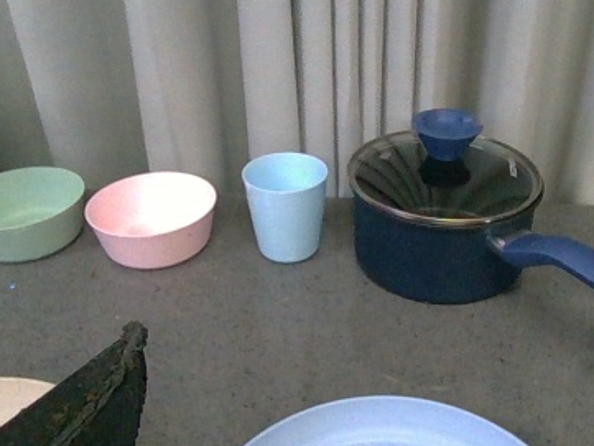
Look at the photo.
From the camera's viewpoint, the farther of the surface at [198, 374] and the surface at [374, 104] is the surface at [374, 104].
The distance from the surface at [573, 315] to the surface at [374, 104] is 10.9 inches.
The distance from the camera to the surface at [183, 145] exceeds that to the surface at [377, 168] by 4.0 inches.
